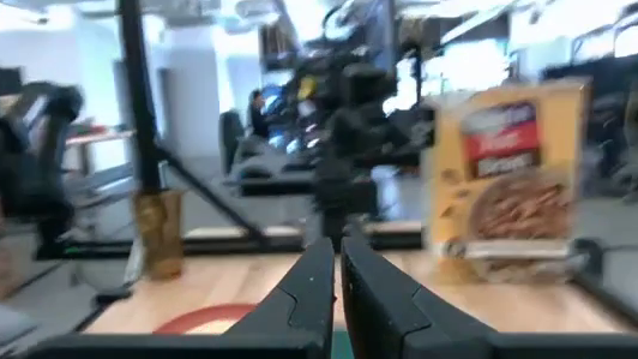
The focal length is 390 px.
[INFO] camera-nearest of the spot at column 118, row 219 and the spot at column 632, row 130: The spot at column 118, row 219
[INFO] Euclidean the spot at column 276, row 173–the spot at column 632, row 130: 14.6 feet
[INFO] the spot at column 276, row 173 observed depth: 4.2 feet
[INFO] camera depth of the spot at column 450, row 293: 1.9 feet
